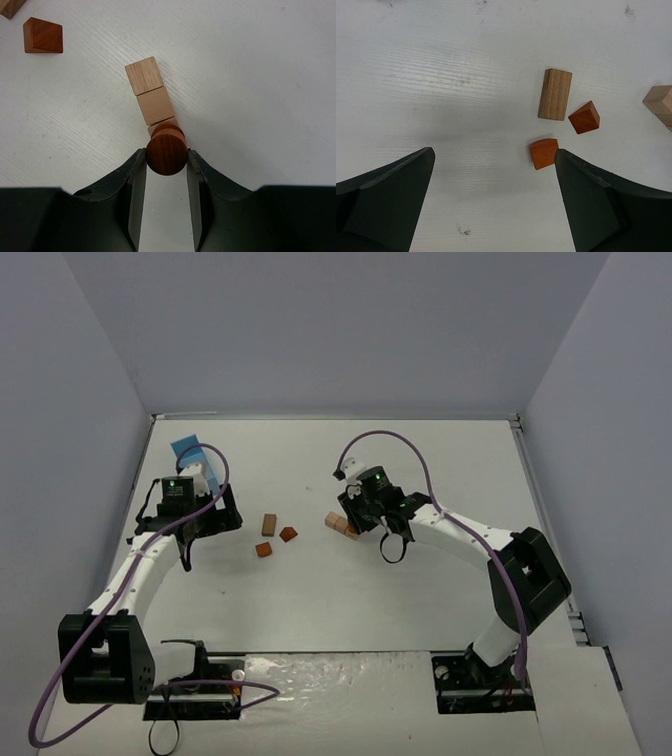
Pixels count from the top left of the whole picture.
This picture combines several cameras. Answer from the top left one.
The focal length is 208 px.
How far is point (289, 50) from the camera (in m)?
0.224
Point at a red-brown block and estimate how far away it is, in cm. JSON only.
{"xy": [43, 35], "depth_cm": 20.6}
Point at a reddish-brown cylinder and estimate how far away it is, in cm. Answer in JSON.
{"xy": [166, 147], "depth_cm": 13.9}
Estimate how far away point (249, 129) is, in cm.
23.0
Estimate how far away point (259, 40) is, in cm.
22.2
